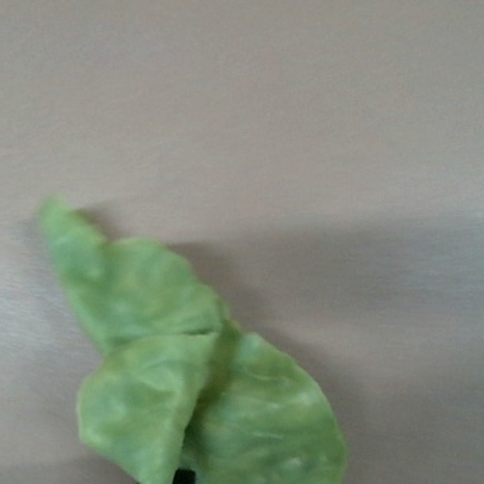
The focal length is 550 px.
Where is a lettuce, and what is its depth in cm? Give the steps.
Position in the image: (188, 392)
Edges: (104, 455), (230, 317)
Apparent size = √((230 - 104)² + (455 - 317)²) = 187 px
Real size ≈ 5.4 cm
Distance from the camera = focal length · real size / apparent size = 550 · 5.4 / 187 = 15.9 cm
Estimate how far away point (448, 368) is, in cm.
18.2
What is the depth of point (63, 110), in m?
0.18
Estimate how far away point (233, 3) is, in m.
0.18
